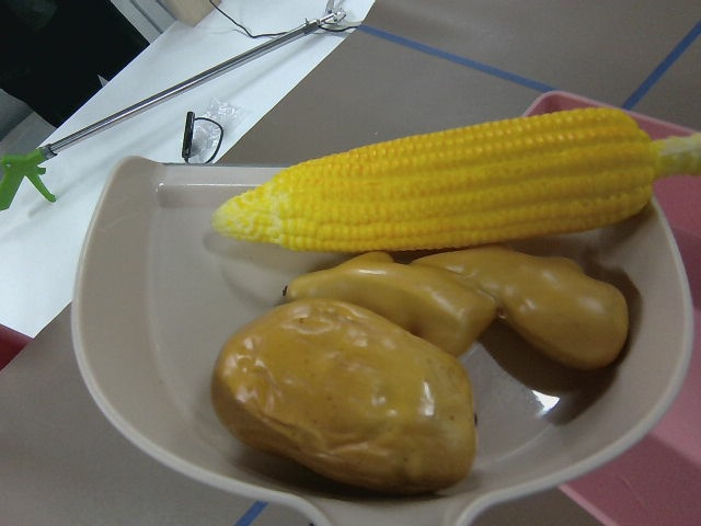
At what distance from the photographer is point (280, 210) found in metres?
0.200

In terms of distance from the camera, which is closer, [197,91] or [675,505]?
[675,505]

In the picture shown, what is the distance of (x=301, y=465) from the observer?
166 millimetres

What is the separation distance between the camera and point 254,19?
1063 mm

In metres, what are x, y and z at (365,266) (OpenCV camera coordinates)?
(0.005, 0.000, 0.185)

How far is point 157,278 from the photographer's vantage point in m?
0.218

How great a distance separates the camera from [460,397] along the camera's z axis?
148 mm

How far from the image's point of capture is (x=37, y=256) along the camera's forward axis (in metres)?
0.909

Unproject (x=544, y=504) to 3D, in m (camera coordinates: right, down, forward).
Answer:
(0.133, 0.164, 0.349)

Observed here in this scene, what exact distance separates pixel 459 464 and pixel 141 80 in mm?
1180

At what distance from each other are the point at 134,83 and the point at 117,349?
110.3 cm

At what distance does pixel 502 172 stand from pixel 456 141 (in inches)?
0.81

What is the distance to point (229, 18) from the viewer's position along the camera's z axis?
43.27 inches

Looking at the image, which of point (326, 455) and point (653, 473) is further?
point (653, 473)

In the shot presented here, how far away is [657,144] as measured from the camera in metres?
0.177

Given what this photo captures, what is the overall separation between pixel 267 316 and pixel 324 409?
41 millimetres

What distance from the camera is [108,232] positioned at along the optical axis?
209 millimetres

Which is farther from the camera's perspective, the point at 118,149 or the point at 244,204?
the point at 118,149

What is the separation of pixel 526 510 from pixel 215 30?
1093mm

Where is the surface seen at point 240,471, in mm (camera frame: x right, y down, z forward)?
(-33, 61, 152)

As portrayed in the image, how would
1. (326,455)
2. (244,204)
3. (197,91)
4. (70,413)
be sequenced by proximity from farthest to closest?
(197,91), (70,413), (244,204), (326,455)

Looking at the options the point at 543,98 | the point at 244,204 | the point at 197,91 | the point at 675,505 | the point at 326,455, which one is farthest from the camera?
the point at 197,91

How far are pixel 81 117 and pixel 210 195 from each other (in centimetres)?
108.6
